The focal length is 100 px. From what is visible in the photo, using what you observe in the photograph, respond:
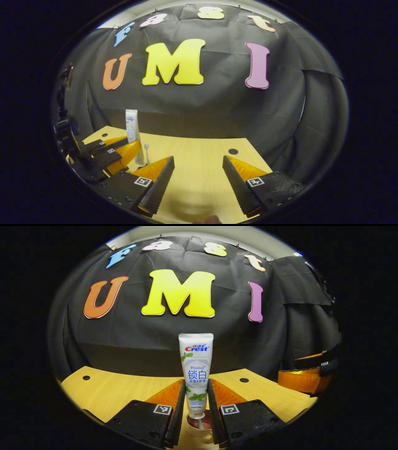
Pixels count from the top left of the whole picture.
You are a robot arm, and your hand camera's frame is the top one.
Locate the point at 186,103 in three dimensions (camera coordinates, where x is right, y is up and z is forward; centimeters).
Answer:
(-6.4, 6.9, 49.2)

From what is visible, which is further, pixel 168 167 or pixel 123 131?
pixel 123 131

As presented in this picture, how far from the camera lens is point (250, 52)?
1.227ft

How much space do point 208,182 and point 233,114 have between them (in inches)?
15.32

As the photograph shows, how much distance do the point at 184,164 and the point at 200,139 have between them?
9.11 inches

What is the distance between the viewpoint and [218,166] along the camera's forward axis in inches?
14.28

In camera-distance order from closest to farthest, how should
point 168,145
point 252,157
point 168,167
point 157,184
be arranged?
point 157,184 < point 168,167 < point 252,157 < point 168,145

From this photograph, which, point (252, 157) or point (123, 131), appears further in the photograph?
point (123, 131)

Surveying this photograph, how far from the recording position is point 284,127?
0.486 meters

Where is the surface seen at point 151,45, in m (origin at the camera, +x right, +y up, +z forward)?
(-0.280, 0.467, 0.399)

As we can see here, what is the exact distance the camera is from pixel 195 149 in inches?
18.80

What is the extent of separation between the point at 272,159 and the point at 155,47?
1222 mm

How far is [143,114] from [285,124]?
909 millimetres

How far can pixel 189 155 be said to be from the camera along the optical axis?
43.0 cm

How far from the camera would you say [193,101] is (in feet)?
1.597

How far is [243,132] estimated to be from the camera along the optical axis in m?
0.560

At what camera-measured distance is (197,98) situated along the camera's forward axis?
48.2 cm
